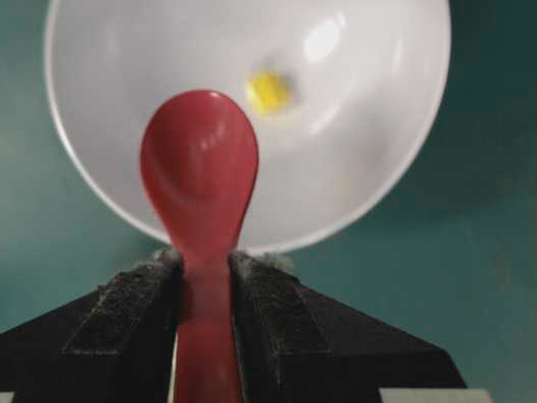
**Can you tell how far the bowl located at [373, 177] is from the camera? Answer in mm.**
The bowl located at [373, 177] sits about 238 millimetres away.

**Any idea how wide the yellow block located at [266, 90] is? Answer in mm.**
About 17 millimetres across.

